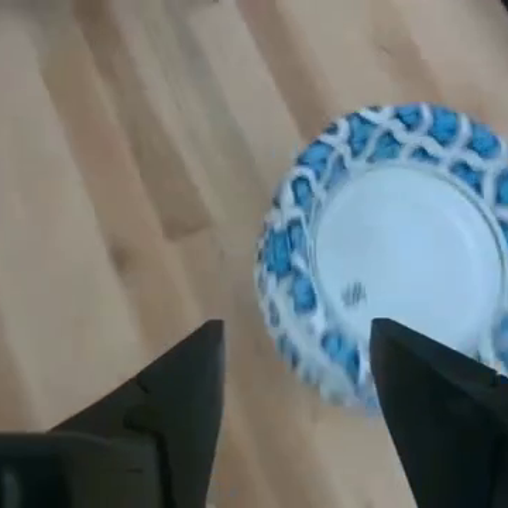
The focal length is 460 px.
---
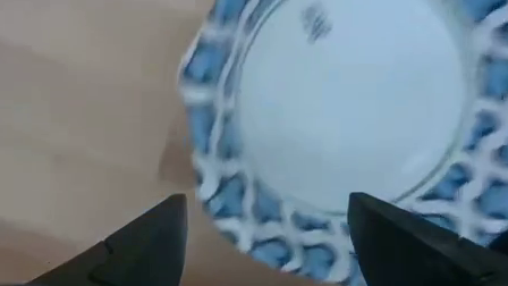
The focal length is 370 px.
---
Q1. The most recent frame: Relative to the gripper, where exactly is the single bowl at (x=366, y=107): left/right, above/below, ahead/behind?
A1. Right 65 mm, then up 2 mm, then forward 104 mm

